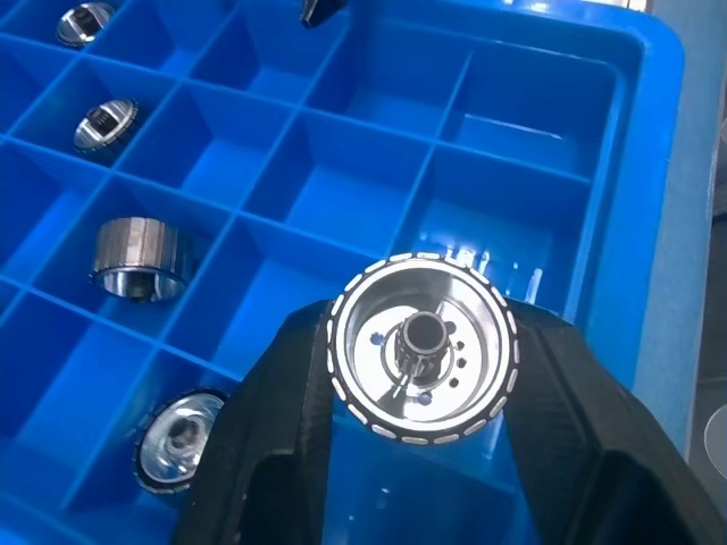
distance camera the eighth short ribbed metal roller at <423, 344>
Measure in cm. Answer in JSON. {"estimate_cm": 8.5}
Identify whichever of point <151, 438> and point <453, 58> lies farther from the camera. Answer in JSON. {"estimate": "point <453, 58>"}
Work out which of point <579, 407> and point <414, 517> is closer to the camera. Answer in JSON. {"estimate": "point <579, 407>"}
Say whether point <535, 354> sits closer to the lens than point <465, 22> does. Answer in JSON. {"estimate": true}
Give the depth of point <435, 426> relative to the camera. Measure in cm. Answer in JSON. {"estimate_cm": 8.1}
